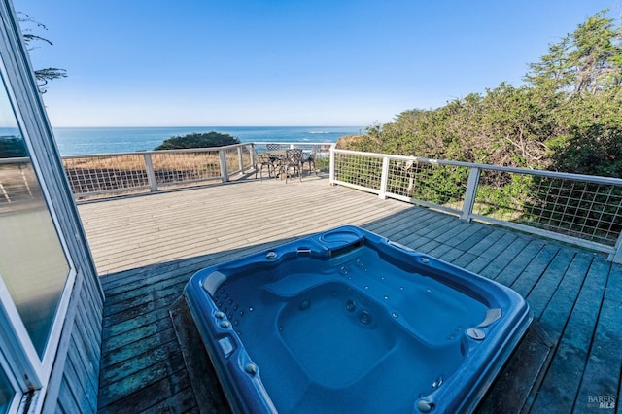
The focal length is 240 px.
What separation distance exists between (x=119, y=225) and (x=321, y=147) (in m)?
6.32

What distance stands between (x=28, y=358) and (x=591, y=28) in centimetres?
2029

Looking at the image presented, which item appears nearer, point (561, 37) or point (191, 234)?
point (191, 234)

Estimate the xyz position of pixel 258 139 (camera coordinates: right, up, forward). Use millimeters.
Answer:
(-10056, 12823, 45531)

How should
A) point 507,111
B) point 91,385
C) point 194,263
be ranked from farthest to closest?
1. point 507,111
2. point 194,263
3. point 91,385

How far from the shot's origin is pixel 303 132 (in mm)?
53469

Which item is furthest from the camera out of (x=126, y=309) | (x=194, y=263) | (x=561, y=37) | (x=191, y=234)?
(x=561, y=37)

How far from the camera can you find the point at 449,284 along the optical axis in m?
2.14

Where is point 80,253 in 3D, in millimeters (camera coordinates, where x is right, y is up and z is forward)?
(-1570, -314, 1631)

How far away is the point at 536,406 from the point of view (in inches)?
49.9

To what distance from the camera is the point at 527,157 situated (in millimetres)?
4820

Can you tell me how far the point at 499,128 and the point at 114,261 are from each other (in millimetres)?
6875

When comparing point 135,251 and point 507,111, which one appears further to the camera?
point 507,111

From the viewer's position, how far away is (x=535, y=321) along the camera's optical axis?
6.01 feet

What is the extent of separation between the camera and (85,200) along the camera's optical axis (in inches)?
186

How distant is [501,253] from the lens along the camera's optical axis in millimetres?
2818

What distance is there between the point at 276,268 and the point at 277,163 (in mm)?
4951

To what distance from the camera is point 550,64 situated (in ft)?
45.8

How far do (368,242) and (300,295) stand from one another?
97cm

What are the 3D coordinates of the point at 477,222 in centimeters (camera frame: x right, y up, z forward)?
(257, -23, 369)

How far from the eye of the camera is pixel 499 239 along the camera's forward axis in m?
3.13

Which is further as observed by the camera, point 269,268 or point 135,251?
point 135,251

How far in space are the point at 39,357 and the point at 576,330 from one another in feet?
10.0
